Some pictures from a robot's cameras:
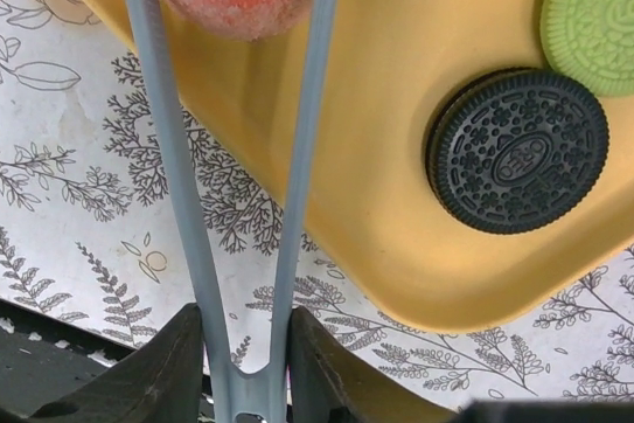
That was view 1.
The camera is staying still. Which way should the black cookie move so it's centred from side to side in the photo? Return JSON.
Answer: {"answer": "left"}
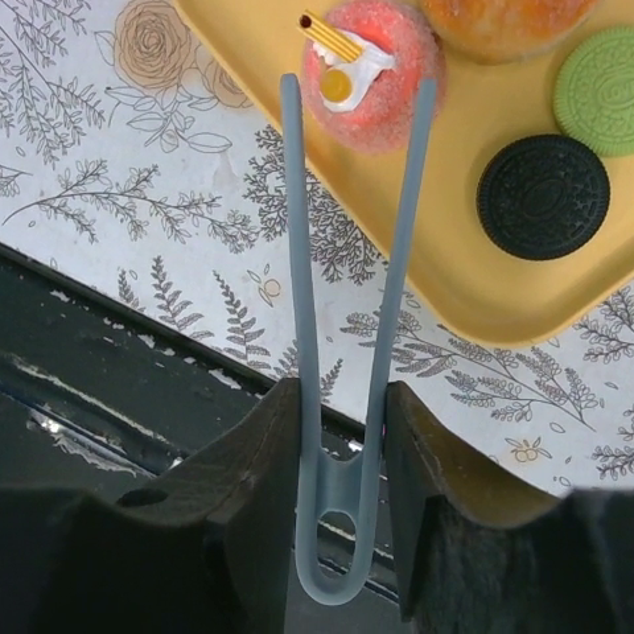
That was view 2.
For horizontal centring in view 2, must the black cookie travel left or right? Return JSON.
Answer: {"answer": "left"}
